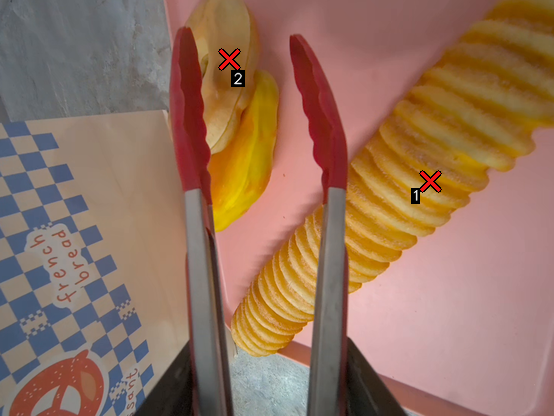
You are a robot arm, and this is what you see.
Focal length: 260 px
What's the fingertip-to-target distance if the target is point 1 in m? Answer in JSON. {"answer_m": 0.107}
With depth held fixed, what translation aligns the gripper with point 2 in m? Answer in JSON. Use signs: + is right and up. {"right_m": -0.025, "up_m": 0.090}
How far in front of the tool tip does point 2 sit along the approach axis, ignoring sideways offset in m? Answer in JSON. {"answer_m": 0.106}
